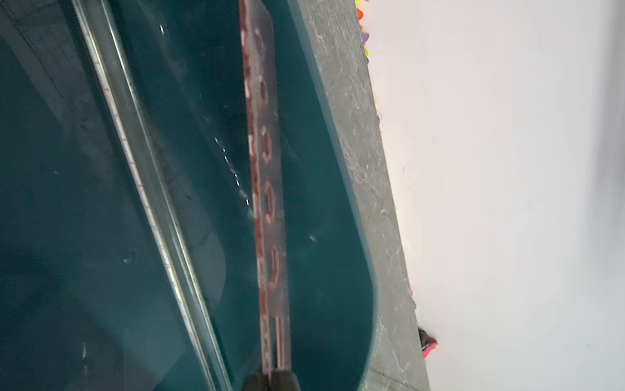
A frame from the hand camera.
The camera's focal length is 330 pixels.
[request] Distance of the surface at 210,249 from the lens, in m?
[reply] 0.170 m.
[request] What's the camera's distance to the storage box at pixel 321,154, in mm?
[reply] 153 mm.
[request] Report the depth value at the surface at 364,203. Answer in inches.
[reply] 12.8 in.
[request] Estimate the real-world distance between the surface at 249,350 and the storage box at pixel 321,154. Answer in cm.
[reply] 12.2 cm.
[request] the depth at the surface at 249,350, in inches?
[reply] 7.8 in.
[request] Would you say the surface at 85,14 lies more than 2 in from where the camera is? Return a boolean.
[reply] True
